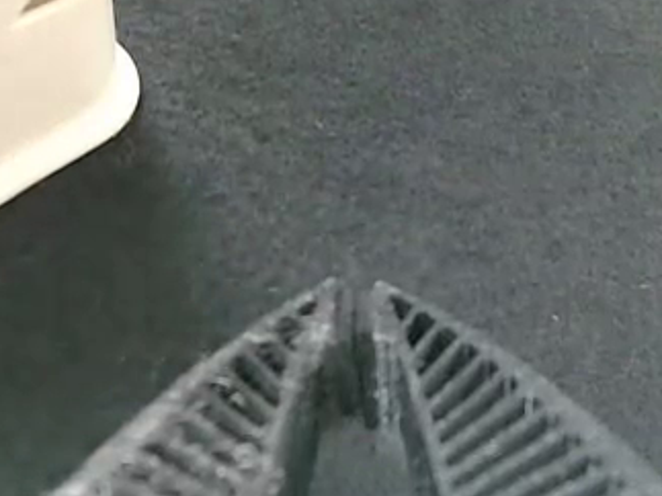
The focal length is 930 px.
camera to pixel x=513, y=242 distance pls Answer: Estimated at 21.4 cm.
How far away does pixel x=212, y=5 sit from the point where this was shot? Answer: That's 23.9 cm.
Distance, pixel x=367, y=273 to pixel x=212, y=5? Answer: roughly 8.5 cm
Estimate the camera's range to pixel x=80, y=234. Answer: 20.2 cm, roughly.
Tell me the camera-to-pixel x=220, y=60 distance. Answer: The depth is 23.0 cm.
